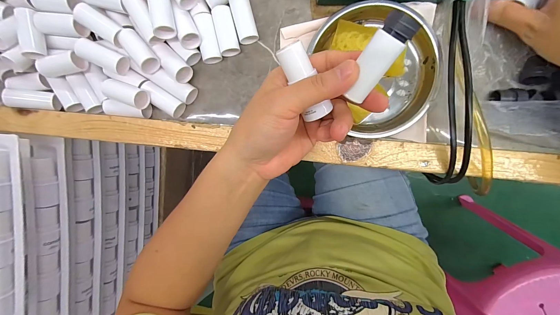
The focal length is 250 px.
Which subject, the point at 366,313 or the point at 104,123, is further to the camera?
the point at 104,123

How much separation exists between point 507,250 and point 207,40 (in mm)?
1101

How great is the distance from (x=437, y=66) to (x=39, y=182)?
44.8 cm

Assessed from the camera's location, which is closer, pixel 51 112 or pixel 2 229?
pixel 2 229

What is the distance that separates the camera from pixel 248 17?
0.852ft

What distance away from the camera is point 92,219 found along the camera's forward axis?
1.159 ft

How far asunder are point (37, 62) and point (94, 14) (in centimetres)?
8.1

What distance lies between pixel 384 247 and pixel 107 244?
1.364 feet

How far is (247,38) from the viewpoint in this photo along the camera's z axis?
26.3cm

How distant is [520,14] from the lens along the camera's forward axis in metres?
0.220

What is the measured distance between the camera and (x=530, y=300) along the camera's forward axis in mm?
494

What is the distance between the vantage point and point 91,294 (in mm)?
365

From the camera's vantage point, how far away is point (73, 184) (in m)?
0.324

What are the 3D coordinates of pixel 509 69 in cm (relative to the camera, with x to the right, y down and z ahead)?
(23.5, -9.1, 25.4)

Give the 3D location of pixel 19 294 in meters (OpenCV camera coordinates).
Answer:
(-0.278, 0.146, 0.264)

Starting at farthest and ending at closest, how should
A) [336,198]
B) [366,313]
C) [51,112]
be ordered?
[336,198], [51,112], [366,313]

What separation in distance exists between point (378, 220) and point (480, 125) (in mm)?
199

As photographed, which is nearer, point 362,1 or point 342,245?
point 362,1

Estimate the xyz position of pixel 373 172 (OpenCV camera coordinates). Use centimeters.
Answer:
(14.2, 2.3, 37.9)

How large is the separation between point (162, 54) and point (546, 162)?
0.398m

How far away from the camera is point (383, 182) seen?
14.87 inches

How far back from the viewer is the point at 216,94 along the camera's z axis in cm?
28.5

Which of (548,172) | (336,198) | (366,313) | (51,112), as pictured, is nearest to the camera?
(366,313)
